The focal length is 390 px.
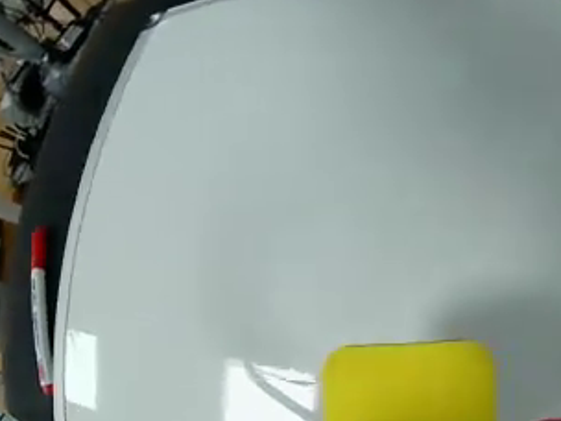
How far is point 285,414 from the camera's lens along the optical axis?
0.610 feet

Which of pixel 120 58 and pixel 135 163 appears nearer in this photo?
pixel 135 163

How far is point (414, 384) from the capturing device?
9.6 cm

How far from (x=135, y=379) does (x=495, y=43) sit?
31.7 centimetres

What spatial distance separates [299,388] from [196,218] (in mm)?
121

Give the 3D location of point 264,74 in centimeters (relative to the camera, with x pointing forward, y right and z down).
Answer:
(26.5, -1.6, -9.5)

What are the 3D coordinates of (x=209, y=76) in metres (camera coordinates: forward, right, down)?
(0.287, -0.060, -0.103)

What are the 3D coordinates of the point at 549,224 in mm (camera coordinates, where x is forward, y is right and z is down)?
(163, 134, 2)

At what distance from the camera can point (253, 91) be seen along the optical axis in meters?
0.26

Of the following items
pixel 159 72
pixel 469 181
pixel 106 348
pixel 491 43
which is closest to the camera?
pixel 469 181

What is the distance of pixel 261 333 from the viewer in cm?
20.5

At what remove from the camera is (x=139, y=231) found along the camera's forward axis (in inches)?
10.38

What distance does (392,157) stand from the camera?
8.18 inches

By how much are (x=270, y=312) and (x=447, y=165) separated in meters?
0.12

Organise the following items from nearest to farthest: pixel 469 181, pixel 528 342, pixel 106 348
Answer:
pixel 528 342 < pixel 469 181 < pixel 106 348

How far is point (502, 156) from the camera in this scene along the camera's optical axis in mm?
185

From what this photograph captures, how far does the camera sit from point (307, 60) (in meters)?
0.26

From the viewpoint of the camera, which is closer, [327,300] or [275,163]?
[327,300]

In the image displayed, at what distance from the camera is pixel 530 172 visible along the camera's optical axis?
0.18 meters

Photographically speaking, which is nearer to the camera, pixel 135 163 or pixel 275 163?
pixel 275 163

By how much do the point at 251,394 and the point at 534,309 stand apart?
0.513 ft

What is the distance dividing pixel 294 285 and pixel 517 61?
0.629 feet

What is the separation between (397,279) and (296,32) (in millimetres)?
195
